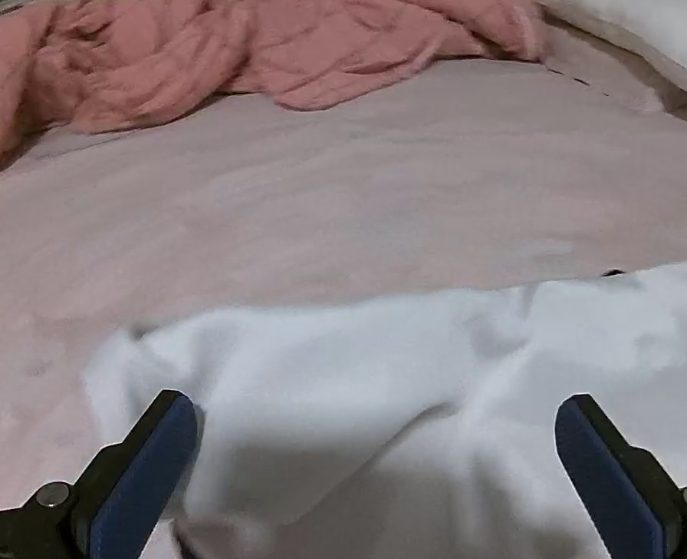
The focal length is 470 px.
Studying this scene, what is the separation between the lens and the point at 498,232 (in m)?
0.439

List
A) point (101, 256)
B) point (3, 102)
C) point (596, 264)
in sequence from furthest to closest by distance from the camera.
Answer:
point (3, 102), point (101, 256), point (596, 264)

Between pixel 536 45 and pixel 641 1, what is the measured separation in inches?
12.17

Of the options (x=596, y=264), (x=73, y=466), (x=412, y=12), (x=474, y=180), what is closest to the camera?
(x=73, y=466)

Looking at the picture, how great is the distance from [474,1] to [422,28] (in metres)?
0.179

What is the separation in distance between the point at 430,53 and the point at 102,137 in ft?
2.318

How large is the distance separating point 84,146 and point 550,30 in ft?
3.737

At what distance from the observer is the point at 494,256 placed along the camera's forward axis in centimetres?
40.8

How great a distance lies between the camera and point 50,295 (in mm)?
395

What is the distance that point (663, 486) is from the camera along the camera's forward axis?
6.5 cm

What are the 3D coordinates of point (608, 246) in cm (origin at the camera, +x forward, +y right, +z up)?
(40.9, 25.9, 3.1)

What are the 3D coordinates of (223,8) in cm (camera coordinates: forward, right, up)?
(84.4, -25.9, 56.0)

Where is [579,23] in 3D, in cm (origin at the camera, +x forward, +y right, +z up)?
(92.5, 57.3, 62.9)

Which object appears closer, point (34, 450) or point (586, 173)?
point (34, 450)

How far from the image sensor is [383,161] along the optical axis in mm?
584

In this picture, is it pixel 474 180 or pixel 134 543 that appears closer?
pixel 134 543

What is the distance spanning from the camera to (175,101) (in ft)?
2.539

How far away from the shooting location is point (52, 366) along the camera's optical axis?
32.0 centimetres

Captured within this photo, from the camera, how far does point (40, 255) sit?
454 mm

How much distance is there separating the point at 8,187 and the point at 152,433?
0.760m

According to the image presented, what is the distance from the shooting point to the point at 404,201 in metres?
0.496

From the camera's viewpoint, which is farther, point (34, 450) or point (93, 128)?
point (93, 128)

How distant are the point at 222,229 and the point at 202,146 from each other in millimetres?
267
